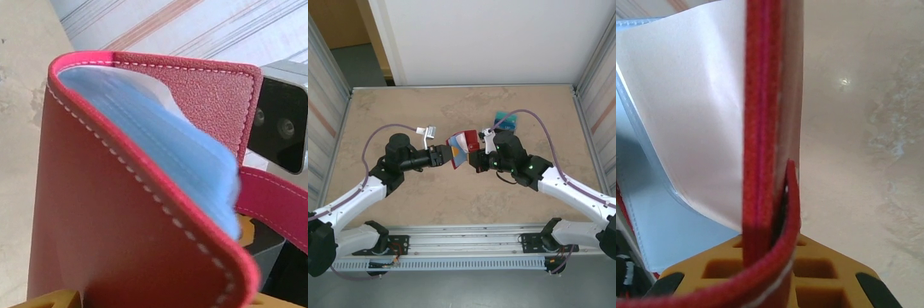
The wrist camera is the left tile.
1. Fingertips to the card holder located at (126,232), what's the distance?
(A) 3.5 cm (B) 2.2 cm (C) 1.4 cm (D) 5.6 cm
A
